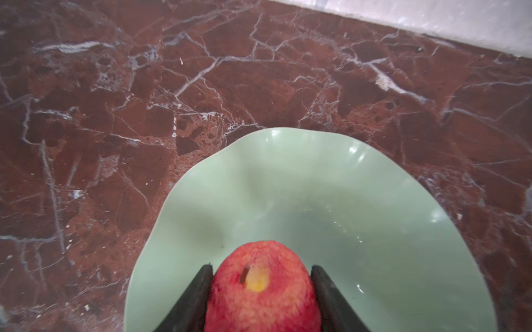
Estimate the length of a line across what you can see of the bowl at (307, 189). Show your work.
True size ≈ 21.2 cm
Opposite edges: (152, 230), (456, 230)
Size in the image = 456 − 152 = 304 px
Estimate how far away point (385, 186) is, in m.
0.145
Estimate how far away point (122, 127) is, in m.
0.236
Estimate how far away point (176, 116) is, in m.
0.239
